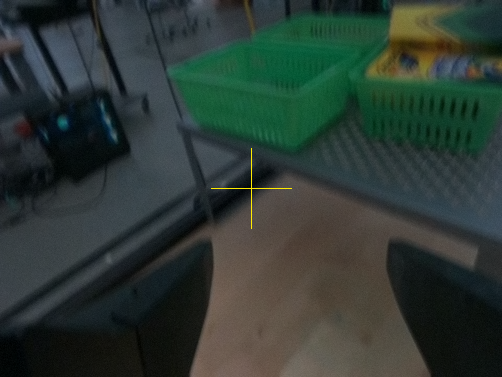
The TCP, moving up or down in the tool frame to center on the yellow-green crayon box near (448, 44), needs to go 7.5 cm up.
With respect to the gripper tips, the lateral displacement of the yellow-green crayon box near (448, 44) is 13.7 cm right.
